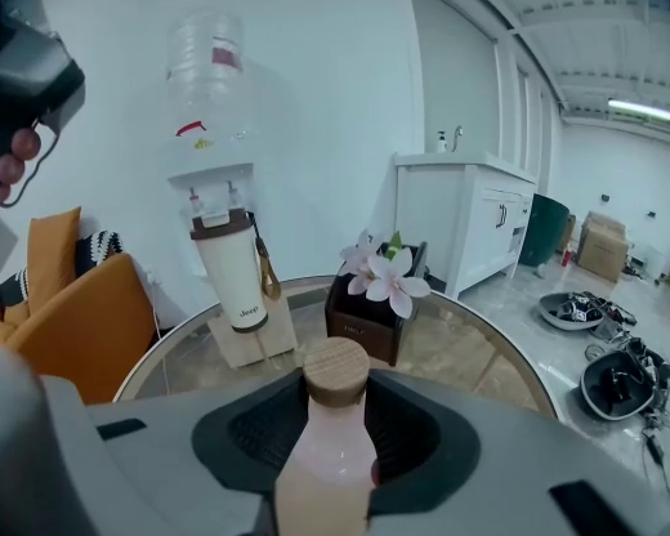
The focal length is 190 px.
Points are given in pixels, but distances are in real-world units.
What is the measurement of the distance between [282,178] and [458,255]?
0.864m

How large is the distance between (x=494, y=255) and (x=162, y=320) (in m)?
1.870

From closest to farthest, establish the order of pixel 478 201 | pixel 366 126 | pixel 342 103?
pixel 478 201 < pixel 342 103 < pixel 366 126

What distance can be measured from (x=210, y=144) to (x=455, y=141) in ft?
4.532

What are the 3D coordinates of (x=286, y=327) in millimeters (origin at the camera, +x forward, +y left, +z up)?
(344, 90, -111)

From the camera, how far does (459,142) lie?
1035 mm

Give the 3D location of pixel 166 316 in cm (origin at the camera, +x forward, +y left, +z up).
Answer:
(79.7, 86.3, -23.6)

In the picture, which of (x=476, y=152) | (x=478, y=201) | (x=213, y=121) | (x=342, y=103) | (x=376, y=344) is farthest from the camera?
(x=342, y=103)

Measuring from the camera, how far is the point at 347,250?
255 millimetres

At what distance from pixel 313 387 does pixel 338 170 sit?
977 millimetres

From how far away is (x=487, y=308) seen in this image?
38.50 inches

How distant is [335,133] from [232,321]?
0.921m

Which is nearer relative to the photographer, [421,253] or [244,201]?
[421,253]

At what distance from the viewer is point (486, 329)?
268 mm

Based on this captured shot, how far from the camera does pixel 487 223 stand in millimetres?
788

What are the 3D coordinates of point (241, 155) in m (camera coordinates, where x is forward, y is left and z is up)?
(0.480, 0.264, 0.320)

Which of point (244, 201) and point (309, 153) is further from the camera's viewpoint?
point (309, 153)

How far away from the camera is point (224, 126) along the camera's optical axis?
50.3 centimetres

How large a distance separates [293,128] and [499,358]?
1.024 metres

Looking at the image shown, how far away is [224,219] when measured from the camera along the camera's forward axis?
0.737ft

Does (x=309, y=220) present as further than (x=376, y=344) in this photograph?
Yes

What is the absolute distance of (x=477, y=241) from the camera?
31.24 inches

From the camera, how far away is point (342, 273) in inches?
9.57
